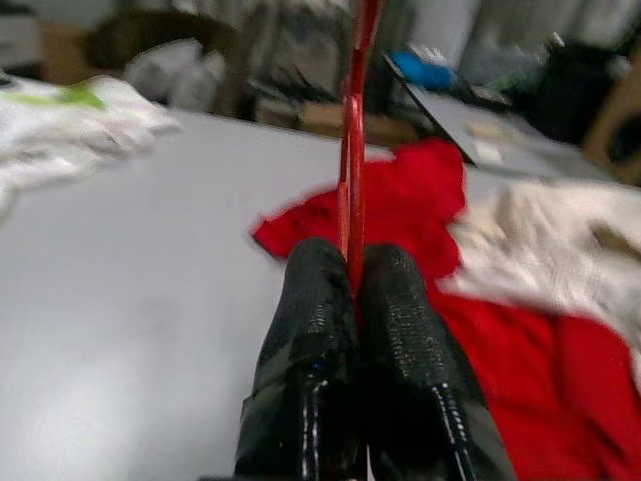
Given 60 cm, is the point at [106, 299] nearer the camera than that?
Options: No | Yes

Yes

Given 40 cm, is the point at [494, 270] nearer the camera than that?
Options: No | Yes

Yes

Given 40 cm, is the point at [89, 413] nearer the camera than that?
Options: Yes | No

Yes

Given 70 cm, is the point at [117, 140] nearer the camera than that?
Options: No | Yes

Yes

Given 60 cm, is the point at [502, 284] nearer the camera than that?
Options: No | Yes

Yes

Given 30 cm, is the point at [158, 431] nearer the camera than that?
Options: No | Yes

Yes

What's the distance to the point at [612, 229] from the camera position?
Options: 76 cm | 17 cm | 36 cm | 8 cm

36 cm

